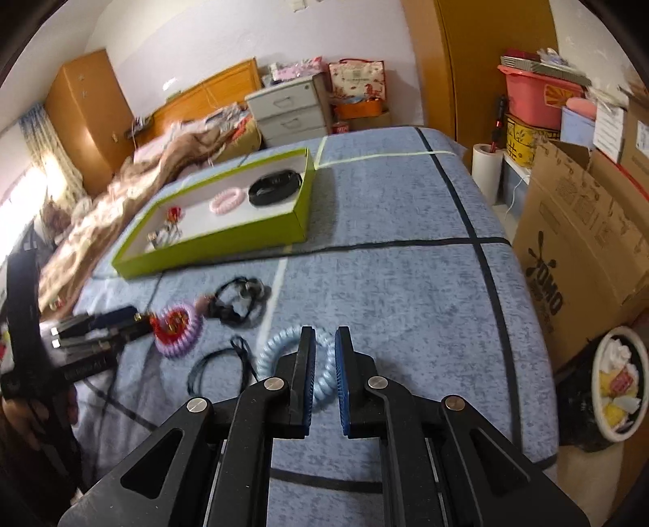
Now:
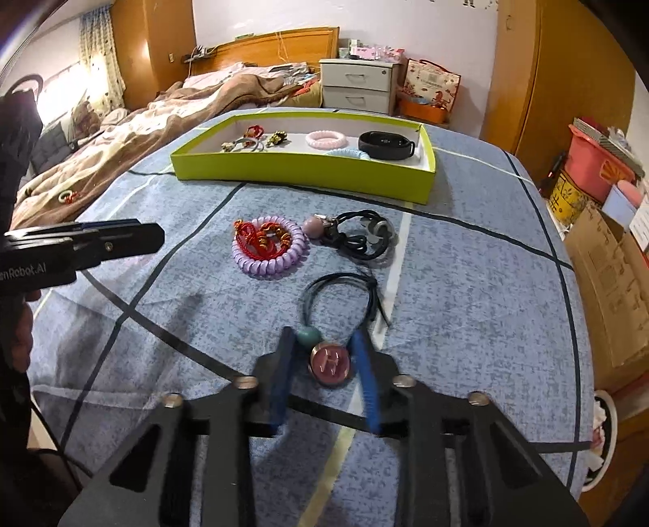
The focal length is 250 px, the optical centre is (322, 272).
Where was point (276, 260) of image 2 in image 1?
[178, 344]
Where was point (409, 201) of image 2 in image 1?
[289, 244]
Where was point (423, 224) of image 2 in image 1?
[297, 267]
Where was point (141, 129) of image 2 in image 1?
[105, 217]
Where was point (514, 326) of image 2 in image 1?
[396, 352]
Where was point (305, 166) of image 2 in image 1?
[194, 247]
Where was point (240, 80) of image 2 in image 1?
[176, 146]
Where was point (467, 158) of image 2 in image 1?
[366, 159]
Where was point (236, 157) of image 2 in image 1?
[149, 255]
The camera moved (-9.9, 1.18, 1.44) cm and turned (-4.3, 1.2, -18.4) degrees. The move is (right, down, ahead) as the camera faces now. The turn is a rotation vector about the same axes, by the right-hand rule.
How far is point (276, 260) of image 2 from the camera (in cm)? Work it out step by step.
Match in image 1: (178, 344)
Lens distortion: too large to triangulate
Depth ≈ 15.5 cm
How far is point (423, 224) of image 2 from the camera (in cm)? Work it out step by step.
Match in image 1: (297, 267)
Lens distortion: too large to triangulate
Depth ≈ 18.3 cm
